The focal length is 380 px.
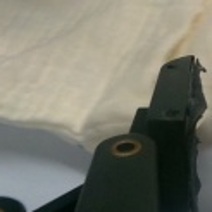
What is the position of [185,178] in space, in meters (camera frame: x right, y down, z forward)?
(0.016, 0.015, 0.077)

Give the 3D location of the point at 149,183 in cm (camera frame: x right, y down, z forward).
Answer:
(0.7, 1.3, 6.2)

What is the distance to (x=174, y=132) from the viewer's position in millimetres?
75

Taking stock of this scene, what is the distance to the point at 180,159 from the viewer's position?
76mm

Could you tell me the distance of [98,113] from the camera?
0.156 metres

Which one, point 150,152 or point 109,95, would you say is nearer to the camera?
point 150,152

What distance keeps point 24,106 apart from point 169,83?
0.324 ft

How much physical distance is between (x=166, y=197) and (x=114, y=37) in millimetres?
117

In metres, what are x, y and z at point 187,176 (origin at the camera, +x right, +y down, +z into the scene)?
(0.016, 0.014, 0.077)

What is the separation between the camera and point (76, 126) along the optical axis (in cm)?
15.8

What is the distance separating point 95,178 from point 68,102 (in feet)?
0.350

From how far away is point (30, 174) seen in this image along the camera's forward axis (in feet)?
0.584

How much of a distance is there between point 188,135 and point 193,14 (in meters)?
0.108

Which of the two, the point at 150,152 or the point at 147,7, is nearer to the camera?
the point at 150,152

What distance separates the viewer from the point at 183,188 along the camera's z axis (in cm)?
7.7

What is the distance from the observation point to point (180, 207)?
7.9 cm

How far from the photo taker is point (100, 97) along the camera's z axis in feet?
0.547

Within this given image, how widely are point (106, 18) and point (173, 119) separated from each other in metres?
0.126

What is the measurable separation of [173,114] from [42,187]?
0.108 m

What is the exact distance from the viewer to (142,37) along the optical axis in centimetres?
17.8
